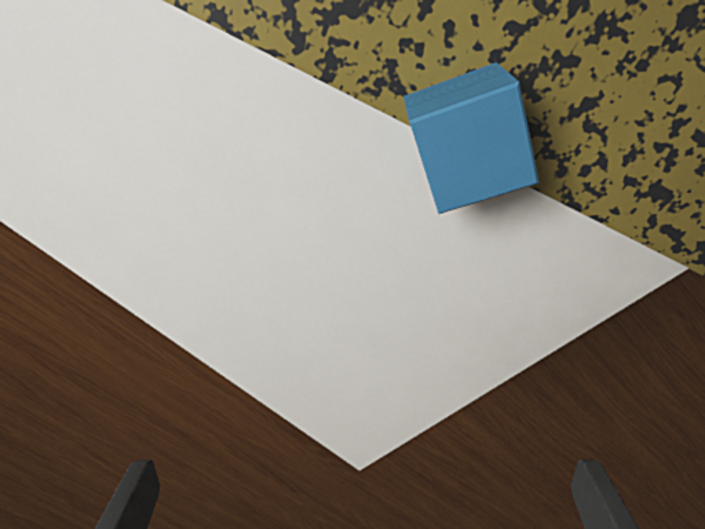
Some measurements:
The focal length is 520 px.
> The spot at pixel x=123, y=76: how much farther than the block at pixel x=472, y=137 in meters? Number only.
0.04
> Distance of the block at pixel x=472, y=137 relative to the spot at pixel x=123, y=76 in meters? Number only.
0.20
> What distance separates the spot at pixel x=258, y=510 from the spot at pixel x=124, y=22 in meters? Number only.
1.65
> I'd like the distance from the camera to the spot at pixel x=258, y=510. Use meters. Number only.
1.65
> Estimate the true distance between the spot at pixel x=424, y=159 and the spot at pixel x=222, y=371. Use meters. Number only.
0.25
